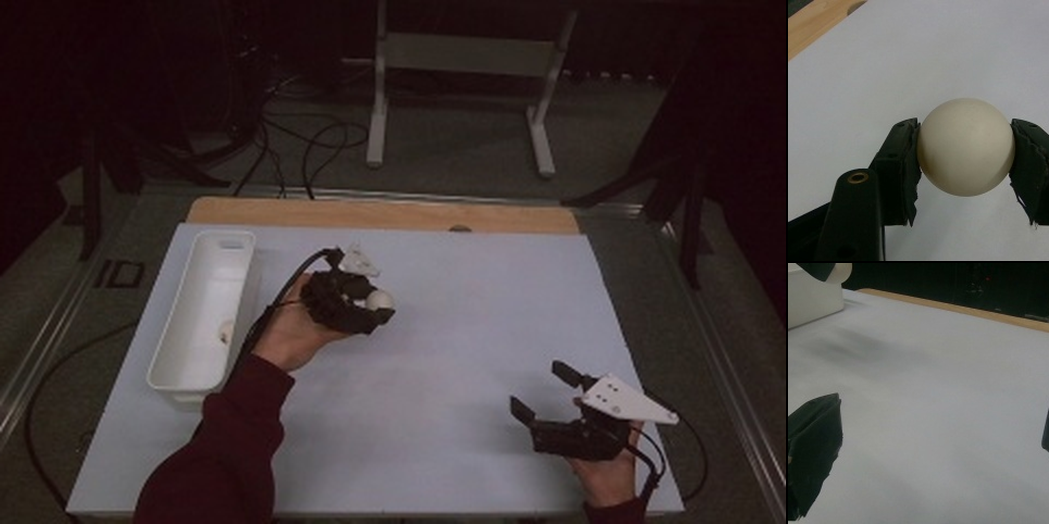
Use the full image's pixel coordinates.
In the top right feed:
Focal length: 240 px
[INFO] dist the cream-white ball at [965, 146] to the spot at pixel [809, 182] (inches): 8.1
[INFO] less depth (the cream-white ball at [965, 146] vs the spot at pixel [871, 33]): cream-white ball at [965, 146]
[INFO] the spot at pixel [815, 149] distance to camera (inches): 9.8
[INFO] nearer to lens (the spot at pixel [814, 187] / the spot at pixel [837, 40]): spot at pixel [814, 187]
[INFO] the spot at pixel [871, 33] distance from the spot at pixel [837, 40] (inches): 1.8
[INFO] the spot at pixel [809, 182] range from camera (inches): 9.2
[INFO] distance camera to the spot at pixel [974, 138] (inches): 2.8
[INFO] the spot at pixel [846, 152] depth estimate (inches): 9.6
